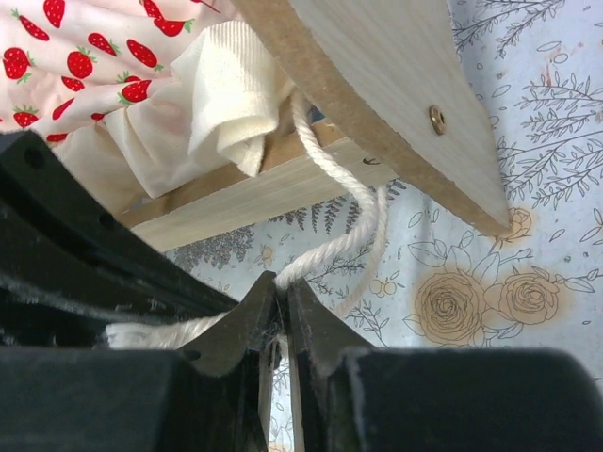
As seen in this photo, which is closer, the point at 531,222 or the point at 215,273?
the point at 531,222

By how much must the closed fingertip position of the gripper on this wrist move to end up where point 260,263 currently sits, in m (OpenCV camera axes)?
(-0.027, 0.011, 0.191)

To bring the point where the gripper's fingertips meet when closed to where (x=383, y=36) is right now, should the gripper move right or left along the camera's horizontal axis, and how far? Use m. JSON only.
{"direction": "right", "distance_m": 0.034}

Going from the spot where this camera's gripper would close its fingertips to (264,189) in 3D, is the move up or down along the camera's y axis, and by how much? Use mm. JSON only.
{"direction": "up", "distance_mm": 37}

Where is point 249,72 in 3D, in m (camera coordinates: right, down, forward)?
(-0.019, -0.056, 0.149)

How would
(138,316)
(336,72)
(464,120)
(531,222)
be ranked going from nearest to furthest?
(336,72), (138,316), (464,120), (531,222)

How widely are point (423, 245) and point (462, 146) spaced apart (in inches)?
3.40

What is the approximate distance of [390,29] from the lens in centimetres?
14.1

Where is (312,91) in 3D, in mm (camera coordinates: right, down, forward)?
(3, -36, 109)

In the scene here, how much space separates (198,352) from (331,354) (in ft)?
0.081

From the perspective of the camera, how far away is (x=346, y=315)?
0.905 ft

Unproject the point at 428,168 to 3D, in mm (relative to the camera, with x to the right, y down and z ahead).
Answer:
(44, -20, 143)

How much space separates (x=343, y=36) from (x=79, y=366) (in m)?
0.103

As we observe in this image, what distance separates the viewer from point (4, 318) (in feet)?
0.400

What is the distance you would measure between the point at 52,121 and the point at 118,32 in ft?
0.222

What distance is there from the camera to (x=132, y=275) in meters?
0.142

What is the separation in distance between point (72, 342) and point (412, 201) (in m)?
0.205

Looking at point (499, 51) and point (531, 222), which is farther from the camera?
point (499, 51)

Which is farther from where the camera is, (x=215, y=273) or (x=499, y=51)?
(x=215, y=273)

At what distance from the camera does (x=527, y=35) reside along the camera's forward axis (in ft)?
0.803

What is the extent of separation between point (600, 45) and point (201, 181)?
8.65 inches

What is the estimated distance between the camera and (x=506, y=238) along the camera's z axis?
225 mm

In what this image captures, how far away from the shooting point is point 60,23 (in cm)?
21.3

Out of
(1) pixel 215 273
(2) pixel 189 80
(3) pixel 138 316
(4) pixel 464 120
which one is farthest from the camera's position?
(1) pixel 215 273

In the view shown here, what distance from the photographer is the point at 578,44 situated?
0.226 m

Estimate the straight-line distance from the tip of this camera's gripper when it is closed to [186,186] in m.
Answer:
0.093

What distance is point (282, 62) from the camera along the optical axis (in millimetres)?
103
